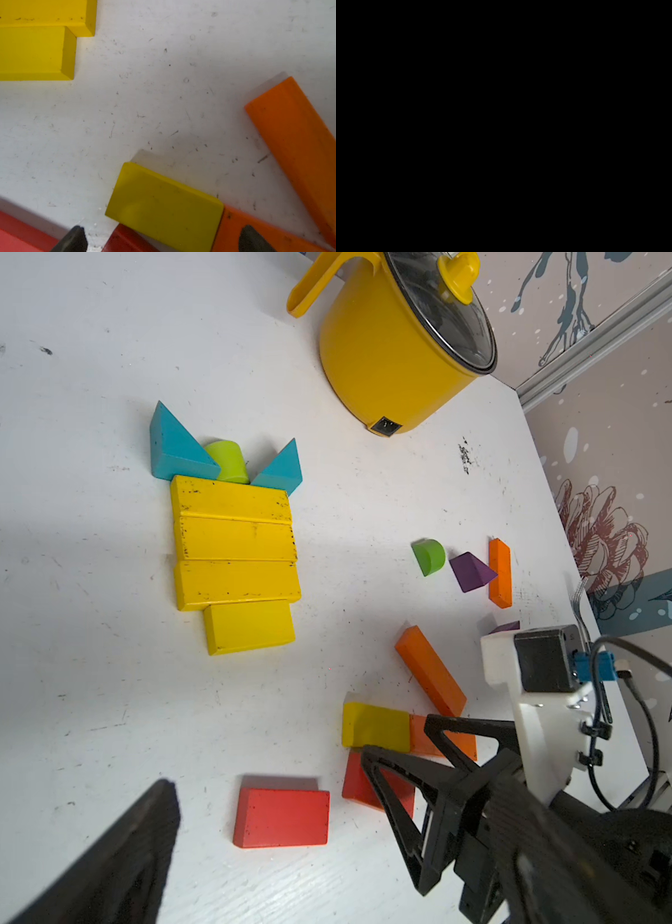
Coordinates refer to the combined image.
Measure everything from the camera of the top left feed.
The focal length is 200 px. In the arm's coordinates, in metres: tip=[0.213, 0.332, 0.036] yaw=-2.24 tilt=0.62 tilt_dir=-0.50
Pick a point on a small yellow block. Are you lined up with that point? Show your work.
Small yellow block: at (163, 211)
Where the gripper would land if lowered straight down: (166, 226)
Offset right in the image ~ -0.002 m
Offset up in the image ~ 0.007 m
Image right, in the arm's axes = (cos(yaw), sin(yaw)) = (cos(-2.24), sin(-2.24)) = (-0.620, -0.784)
Image up, in the arm's axes = (-sin(yaw), cos(yaw)) = (0.784, -0.620)
Move = offset right * image right + offset up * image up = -0.002 * (-0.620, -0.784) + 0.007 * (0.784, -0.620) = (0.007, -0.003) m
Target = tip + move = (0.213, 0.332) + (0.007, -0.003) = (0.220, 0.329) m
Length of the move = sqrt(0.007**2 + (-0.003)**2) = 0.008 m
Lined up (within 0.02 m)? 0.008 < 0.02, so yes
